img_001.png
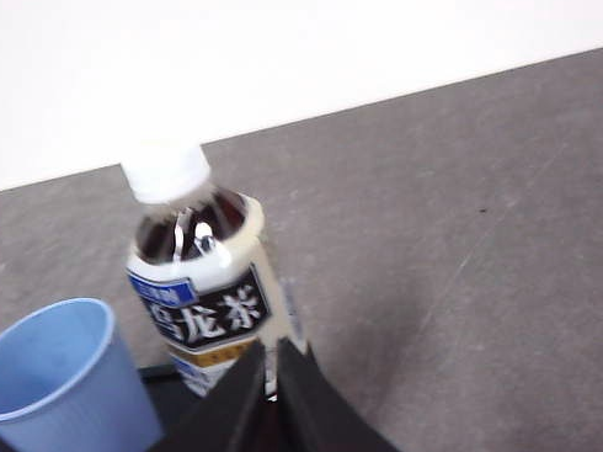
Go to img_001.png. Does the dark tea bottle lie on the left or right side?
Left.
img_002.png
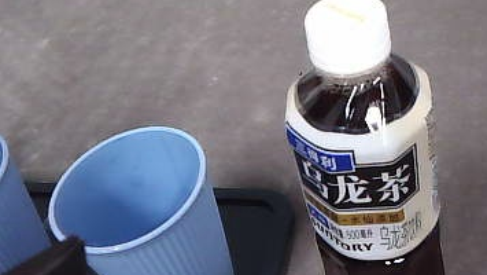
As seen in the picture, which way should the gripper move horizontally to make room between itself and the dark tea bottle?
Left.
